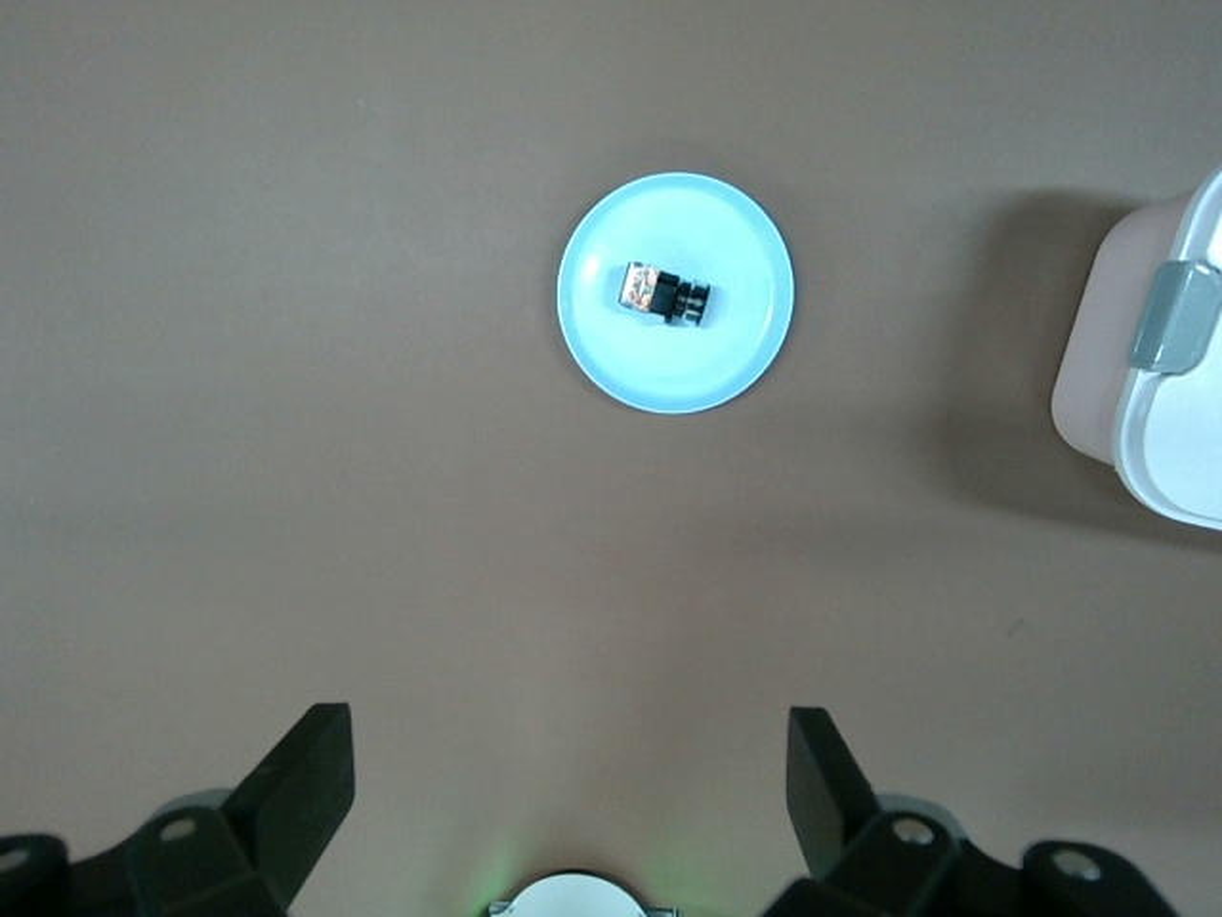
**Tell me the width of the light blue plate near 684,224 in the real world.**
about 0.185 m

**How far away from the viewer does the light blue plate near 684,224 sit?**
about 0.581 m

